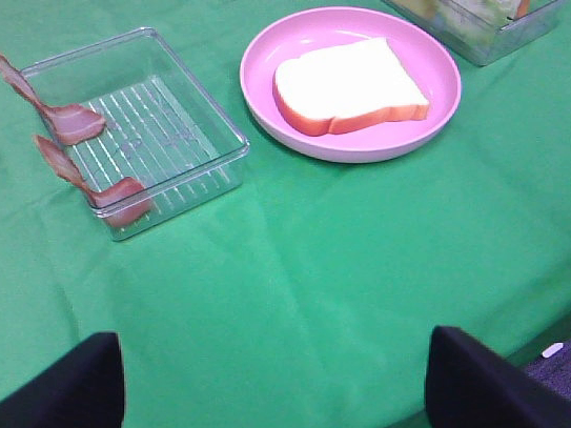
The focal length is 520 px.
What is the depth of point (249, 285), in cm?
39.6
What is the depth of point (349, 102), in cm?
48.1
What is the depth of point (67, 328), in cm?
37.3
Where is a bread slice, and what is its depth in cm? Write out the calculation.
Position in the image: (353, 86)
Endpoints: (275, 100), (409, 76)
Size in pixels = sqrt((409 - 275)^2 + (100 - 76)^2) = 136 px
Real size: about 13.2 cm
Depth = focal length * real size / size in pixels = 520 * 13.2 / 136 = 50.5 cm
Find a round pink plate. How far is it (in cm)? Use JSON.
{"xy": [302, 32], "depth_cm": 55.3}
